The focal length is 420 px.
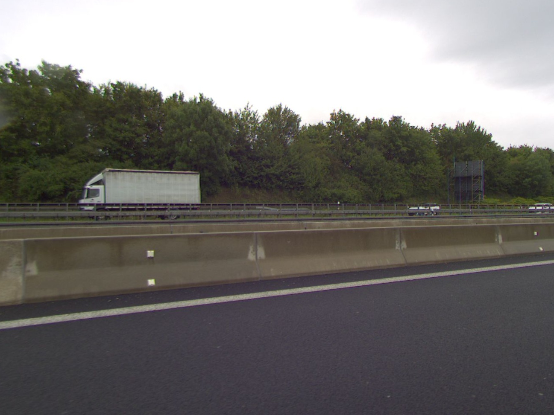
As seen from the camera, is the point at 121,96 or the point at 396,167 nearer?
the point at 121,96

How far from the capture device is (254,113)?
52.2 m

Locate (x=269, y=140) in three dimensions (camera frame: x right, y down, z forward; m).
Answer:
(-0.90, -7.63, 49.79)

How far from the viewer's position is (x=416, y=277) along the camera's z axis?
760cm

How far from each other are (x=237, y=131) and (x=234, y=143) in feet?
4.63

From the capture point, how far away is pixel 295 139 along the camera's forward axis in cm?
5649

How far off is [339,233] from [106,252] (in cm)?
433

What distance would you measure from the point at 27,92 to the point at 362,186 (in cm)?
3938

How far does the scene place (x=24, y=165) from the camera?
118ft

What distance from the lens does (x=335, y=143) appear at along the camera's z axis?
5962cm

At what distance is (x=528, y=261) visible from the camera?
30.9 ft

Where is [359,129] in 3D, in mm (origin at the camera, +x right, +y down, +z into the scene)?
(12647, -11611, 64098)

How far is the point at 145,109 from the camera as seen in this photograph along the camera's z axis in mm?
44412

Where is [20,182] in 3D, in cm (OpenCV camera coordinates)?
(-2205, -205, 3634)

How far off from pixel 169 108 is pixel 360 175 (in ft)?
91.2

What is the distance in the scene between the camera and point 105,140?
41.2 meters

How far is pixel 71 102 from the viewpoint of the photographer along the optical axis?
43555mm

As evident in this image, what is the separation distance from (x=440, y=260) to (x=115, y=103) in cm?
4003

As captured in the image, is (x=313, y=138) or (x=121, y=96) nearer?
(x=121, y=96)

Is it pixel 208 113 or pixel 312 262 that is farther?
pixel 208 113

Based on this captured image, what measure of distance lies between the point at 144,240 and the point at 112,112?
4162 centimetres

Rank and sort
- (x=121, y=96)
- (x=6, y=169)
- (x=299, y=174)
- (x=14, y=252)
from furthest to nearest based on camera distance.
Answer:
(x=299, y=174) → (x=121, y=96) → (x=6, y=169) → (x=14, y=252)

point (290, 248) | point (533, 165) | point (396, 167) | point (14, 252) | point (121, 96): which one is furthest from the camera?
point (533, 165)
